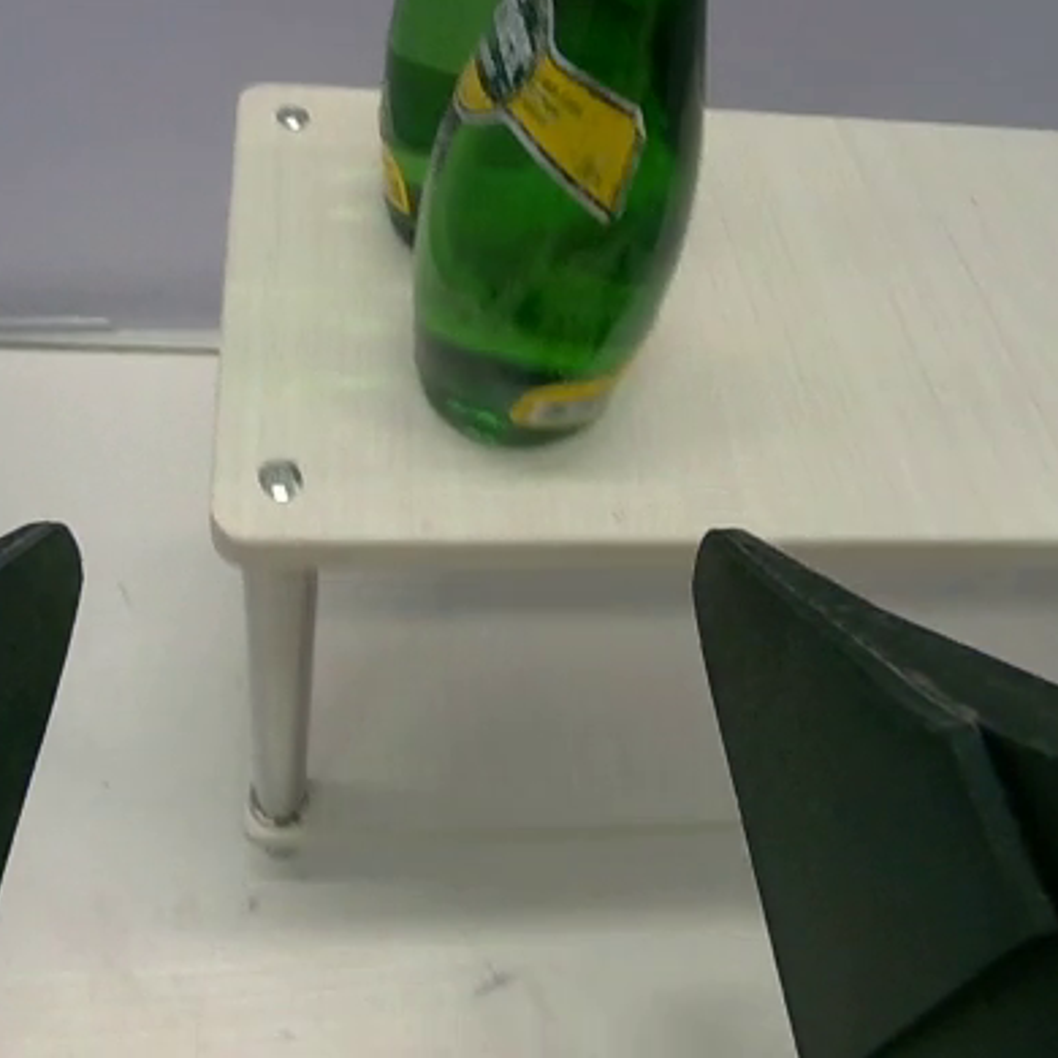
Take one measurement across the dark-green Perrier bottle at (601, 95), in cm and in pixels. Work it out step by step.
Real size ≈ 5.3 cm
Opposite edges: (464, 71), (701, 114)
Size in pixels = √((701 - 464)² + (114 - 71)²) = 241 px
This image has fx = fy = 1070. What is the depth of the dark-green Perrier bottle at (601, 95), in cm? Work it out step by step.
Depth = focal length × real size / size in pixels = 1070 × 5.3 / 241 = 23.5 cm
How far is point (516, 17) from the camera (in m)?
0.217
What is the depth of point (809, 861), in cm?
10.6
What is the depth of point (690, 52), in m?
0.220
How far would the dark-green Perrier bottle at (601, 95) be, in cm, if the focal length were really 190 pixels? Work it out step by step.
Depth = focal length × real size / size in pixels = 190 × 5.3 / 241 = 4.2 cm
